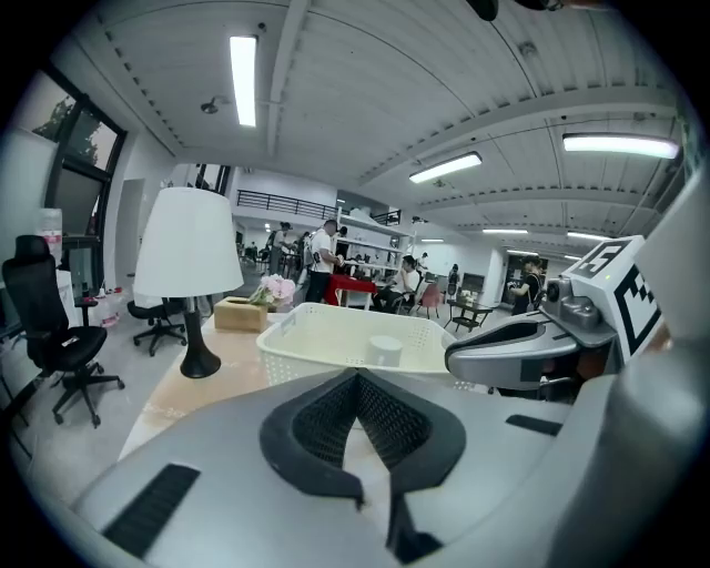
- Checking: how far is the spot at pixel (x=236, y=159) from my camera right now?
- Roughly 226 cm.
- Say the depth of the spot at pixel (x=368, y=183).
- I'd say 322 cm.
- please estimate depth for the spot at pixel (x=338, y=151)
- 236 cm.
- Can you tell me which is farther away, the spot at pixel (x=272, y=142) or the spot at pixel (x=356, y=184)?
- Probably the spot at pixel (x=356, y=184).
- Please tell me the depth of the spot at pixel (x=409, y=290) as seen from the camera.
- 285 cm, roughly.
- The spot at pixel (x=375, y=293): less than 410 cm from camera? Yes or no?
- yes
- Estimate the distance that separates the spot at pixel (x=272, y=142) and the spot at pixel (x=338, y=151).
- Close to 108 cm.
